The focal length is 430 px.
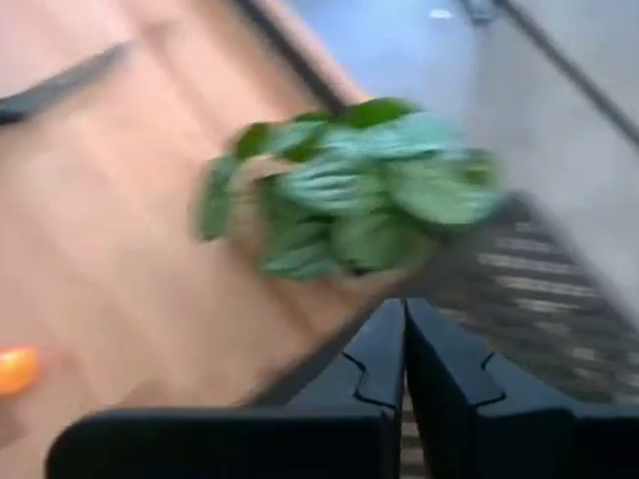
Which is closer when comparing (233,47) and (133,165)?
(133,165)

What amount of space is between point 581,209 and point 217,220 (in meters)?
1.452

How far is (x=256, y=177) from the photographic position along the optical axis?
0.299m

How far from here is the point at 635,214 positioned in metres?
1.390

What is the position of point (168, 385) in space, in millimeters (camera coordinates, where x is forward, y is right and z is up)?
(324, -108, -105)

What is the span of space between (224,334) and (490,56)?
1.589 m

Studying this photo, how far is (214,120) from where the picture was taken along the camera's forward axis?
1.294ft

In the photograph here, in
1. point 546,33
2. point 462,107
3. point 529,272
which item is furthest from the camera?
point 546,33

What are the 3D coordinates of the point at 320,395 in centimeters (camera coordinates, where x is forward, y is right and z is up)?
(6.0, 0.0, -2.2)

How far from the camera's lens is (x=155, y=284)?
1.135ft

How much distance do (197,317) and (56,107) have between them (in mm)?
219

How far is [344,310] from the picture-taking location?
349mm

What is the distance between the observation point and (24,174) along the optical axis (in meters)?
0.366

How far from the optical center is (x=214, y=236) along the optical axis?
29.7 centimetres

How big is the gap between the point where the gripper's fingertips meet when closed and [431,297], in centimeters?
11.3

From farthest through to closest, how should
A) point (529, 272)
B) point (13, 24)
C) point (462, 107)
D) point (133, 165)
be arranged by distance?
point (462, 107)
point (13, 24)
point (133, 165)
point (529, 272)

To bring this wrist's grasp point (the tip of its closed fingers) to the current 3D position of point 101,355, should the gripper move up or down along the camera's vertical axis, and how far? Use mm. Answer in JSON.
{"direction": "down", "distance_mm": 65}

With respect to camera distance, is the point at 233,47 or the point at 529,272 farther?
the point at 233,47

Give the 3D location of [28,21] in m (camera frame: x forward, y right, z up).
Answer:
(0.410, -0.257, 0.193)

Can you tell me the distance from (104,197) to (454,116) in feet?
4.313

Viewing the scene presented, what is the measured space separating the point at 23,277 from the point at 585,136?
1689 mm

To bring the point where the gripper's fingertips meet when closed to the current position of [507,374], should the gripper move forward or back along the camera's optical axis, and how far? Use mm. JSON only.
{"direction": "back", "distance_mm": 44}

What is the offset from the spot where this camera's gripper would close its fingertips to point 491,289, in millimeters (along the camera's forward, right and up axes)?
(110, 68, -8)

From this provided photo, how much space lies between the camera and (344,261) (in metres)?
0.233

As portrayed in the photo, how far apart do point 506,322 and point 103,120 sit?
1.176 ft

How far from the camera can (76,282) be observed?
342 millimetres

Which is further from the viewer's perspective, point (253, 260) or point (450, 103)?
point (450, 103)
